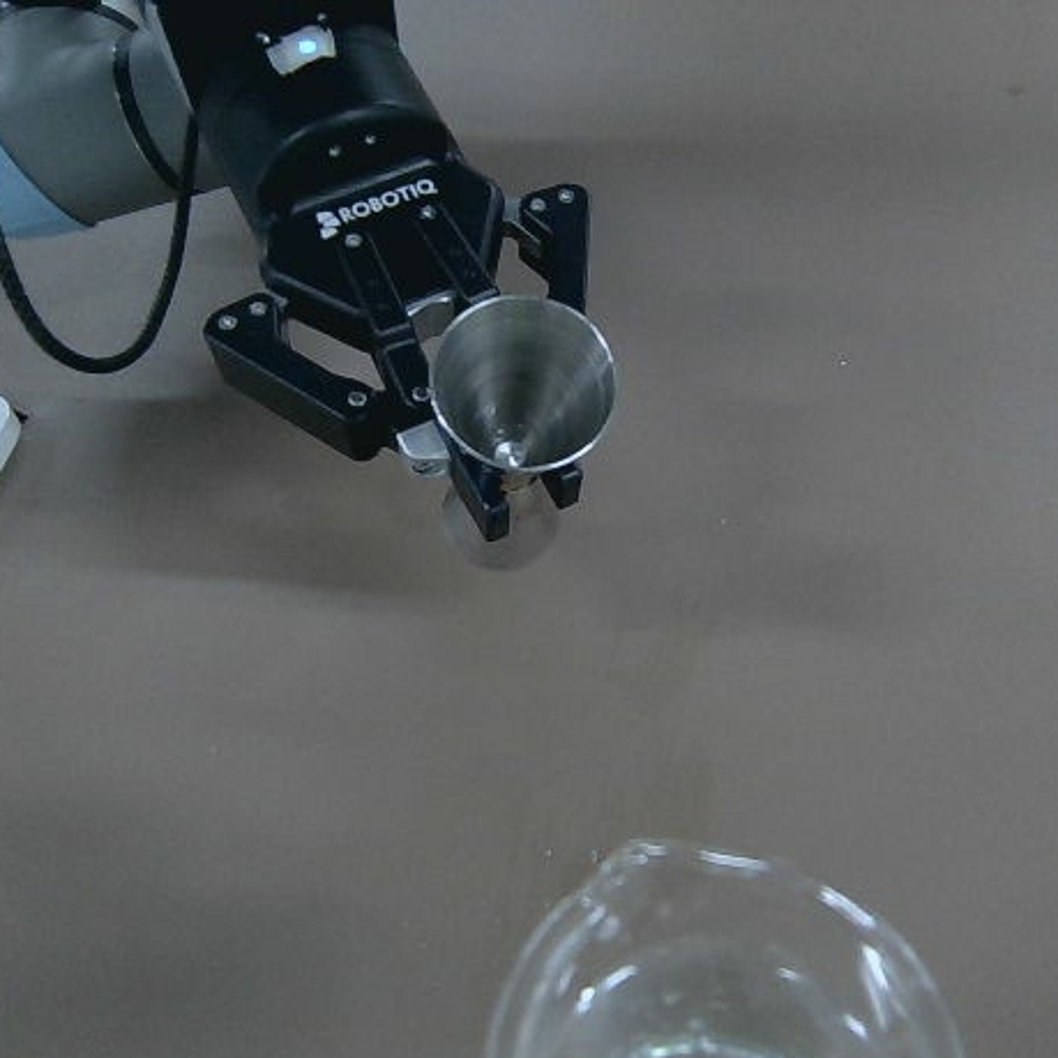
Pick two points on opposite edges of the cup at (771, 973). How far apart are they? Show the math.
Physical size ≈ 14.8 cm
Endpoints: (512, 973), (927, 973)
Size in the image = 927 − 512 = 415 px
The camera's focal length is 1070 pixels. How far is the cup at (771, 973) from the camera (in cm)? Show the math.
Depth = focal length × physical size / size in the image = 1070 × 14.8 / 415 = 38.2 cm
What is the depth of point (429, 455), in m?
0.30
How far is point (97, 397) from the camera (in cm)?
57.5
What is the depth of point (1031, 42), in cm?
73.9
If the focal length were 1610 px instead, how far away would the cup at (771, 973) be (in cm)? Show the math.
Depth = focal length × physical size / size in the image = 1610 × 14.8 / 415 = 57.4 cm
